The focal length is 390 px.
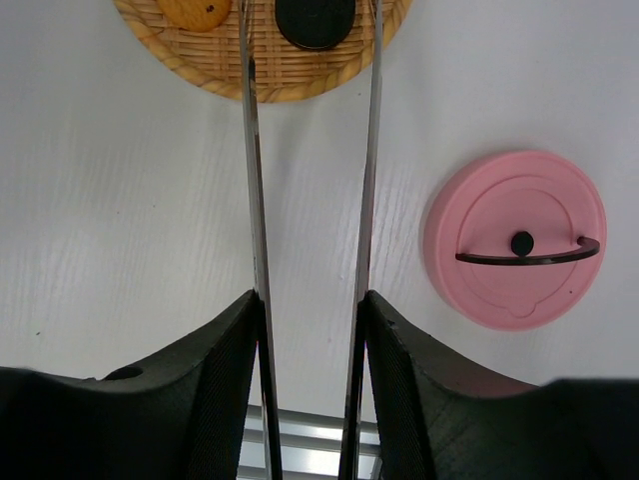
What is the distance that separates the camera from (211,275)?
0.259m

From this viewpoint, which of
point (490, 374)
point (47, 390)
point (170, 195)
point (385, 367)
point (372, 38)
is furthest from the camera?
point (170, 195)

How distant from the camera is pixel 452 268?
0.844 feet

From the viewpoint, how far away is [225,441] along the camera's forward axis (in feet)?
0.314

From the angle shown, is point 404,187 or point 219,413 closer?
point 219,413

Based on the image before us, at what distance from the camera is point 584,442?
0.033 m

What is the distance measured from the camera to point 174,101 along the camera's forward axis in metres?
0.238

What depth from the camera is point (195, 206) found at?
250mm

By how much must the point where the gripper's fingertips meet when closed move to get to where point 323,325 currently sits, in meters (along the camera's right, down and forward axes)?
(0.007, 0.037, 0.123)

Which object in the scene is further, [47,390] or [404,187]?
[404,187]

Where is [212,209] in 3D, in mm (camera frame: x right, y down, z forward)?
(-69, -22, 252)

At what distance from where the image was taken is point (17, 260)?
0.245 meters

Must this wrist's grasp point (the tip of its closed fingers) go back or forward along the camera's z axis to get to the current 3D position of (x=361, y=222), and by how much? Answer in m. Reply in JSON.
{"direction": "forward", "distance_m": 0.113}

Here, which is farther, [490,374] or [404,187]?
[404,187]

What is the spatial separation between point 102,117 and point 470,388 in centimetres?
25.3

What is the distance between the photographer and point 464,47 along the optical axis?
249 millimetres

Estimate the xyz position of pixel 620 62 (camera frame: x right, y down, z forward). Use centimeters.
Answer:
(20.3, -12.2, 26.1)

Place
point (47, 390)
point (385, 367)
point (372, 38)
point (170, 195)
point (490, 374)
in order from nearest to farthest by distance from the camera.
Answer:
point (47, 390)
point (490, 374)
point (385, 367)
point (372, 38)
point (170, 195)

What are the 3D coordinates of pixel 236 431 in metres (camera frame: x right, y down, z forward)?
(-0.023, 0.052, 0.108)

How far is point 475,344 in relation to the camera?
287 millimetres

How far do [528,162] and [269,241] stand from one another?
175 millimetres

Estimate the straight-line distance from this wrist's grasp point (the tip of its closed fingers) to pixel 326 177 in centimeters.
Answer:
12.4

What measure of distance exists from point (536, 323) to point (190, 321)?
9.40 inches

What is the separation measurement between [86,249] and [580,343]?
35.9 centimetres

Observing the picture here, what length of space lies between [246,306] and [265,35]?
17.3 centimetres

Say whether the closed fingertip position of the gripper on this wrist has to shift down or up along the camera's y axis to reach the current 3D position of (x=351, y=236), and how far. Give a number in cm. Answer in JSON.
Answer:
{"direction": "up", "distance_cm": 2.5}

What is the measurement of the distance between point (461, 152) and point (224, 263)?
175mm
